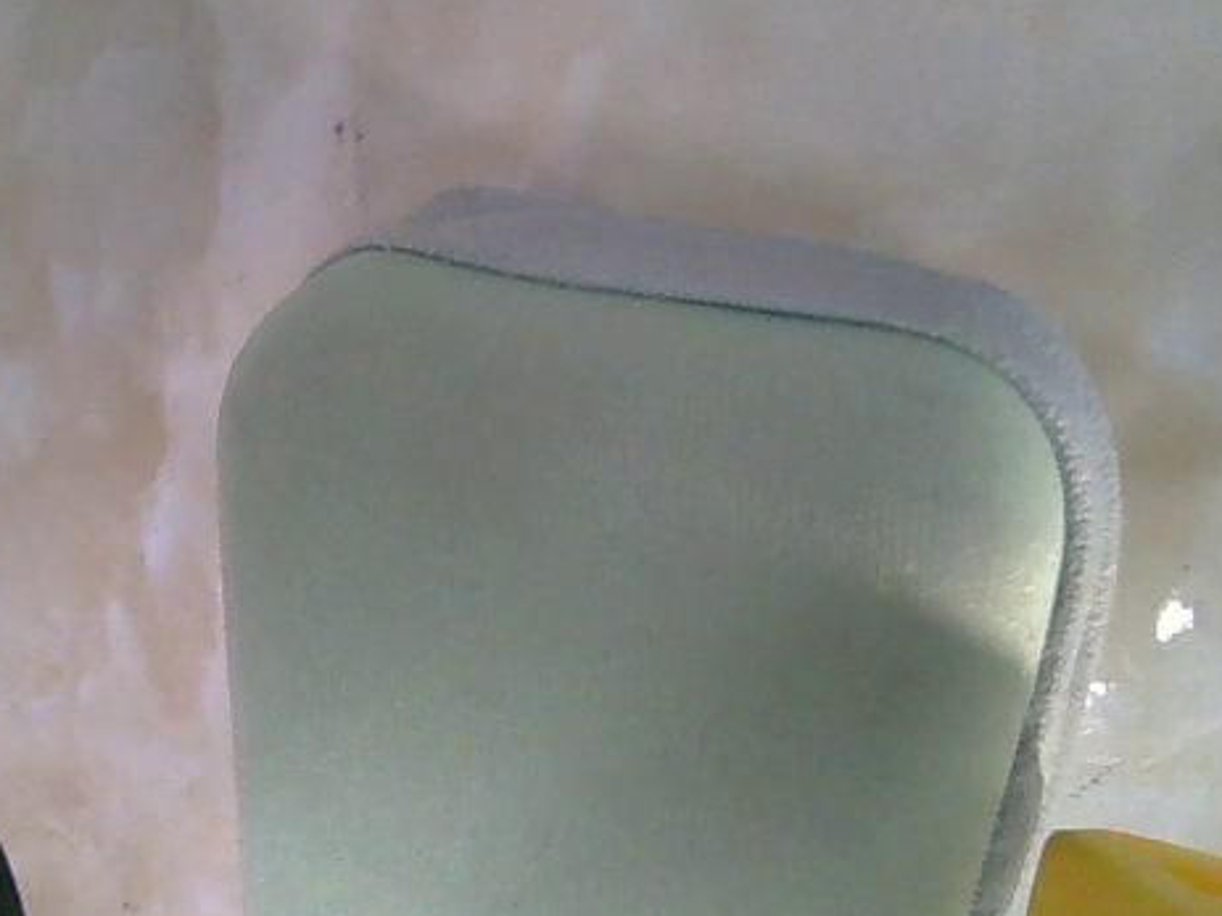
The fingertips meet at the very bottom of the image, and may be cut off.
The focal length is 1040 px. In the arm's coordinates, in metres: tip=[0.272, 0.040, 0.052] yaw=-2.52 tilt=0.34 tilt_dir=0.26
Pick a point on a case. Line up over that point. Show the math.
Case: at (653, 642)
Going straight down, the gripper lands at: (565, 799)
Offset right in the image ≈ 0.008 m
Offset up in the image ≈ 0.019 m
Image right, in the arm's axes = (cos(yaw), sin(yaw)) = (cos(-2.52), sin(-2.52)) = (-0.813, -0.582)
Image up, in the arm's axes = (-sin(yaw), cos(yaw)) = (0.582, -0.813)
Move = offset right × image right + offset up × image up = 0.008 × (-0.813, -0.582) + 0.019 × (0.582, -0.813) = (0.005, -0.020) m
Target = tip + move = (0.272, 0.040) + (0.005, -0.020) = (0.277, 0.020) m
Length of the move = √(0.005² + (-0.020)²) = 0.021 m
Already lined up (within 0.02 m)? 0.021 ≥ 0.02, so no
